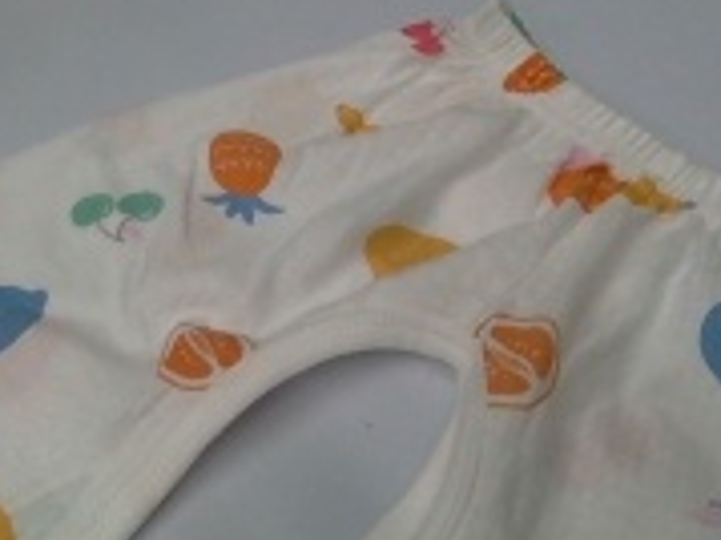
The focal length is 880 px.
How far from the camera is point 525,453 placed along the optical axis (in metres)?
0.213

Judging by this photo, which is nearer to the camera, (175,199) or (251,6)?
(175,199)

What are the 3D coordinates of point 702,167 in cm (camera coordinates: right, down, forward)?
(10.6, -3.3, 28.1)

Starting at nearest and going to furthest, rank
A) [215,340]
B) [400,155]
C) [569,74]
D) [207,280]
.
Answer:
[215,340], [207,280], [400,155], [569,74]

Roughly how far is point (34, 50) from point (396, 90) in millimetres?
152

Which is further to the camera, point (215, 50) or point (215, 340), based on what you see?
point (215, 50)

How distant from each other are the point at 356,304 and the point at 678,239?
91 millimetres

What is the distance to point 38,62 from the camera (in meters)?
0.339

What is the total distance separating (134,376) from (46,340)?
0.033 m

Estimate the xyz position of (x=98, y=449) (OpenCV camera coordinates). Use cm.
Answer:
(-6.8, 4.7, 22.5)

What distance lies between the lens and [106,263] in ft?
0.877

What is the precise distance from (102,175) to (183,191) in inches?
1.24

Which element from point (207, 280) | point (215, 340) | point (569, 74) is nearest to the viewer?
point (215, 340)

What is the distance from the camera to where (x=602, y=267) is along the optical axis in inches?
9.48

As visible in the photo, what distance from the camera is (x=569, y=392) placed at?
8.90 inches

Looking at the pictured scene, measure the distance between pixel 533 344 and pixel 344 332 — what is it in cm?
4.9

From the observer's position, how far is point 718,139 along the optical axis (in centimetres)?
28.9

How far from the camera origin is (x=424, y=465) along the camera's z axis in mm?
223

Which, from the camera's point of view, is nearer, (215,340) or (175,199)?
(215,340)

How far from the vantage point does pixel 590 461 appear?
221 mm

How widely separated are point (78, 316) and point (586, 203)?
0.152 metres

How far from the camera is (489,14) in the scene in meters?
0.307

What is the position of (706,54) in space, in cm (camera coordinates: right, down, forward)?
(12.2, -7.6, 31.5)
